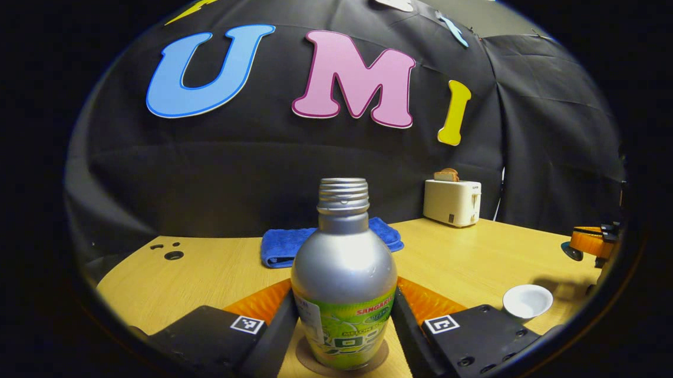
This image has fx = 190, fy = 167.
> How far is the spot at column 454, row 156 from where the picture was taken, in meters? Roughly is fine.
It's 0.48 m away.
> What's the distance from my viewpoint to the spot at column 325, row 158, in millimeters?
I'd estimate 412 mm.
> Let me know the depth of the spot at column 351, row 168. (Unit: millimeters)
432 mm.
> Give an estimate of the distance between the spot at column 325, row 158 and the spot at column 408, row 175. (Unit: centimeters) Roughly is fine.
That's roughly 23 cm.
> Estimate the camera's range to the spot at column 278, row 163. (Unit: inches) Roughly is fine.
Looks like 15 in.
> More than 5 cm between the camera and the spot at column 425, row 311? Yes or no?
Yes
